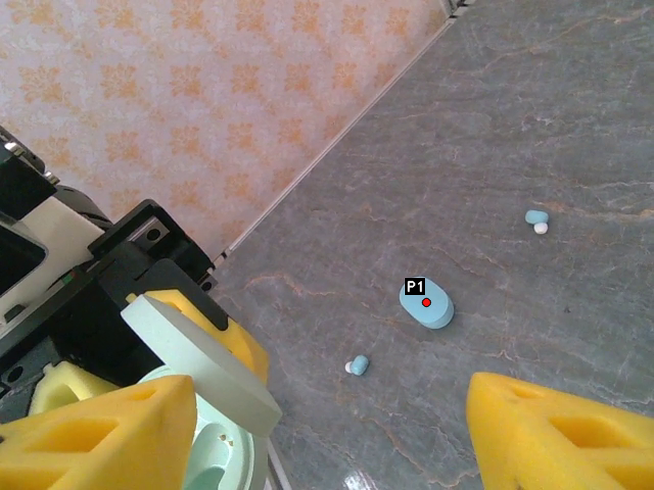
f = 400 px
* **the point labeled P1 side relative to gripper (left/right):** right
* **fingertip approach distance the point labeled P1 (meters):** 0.267
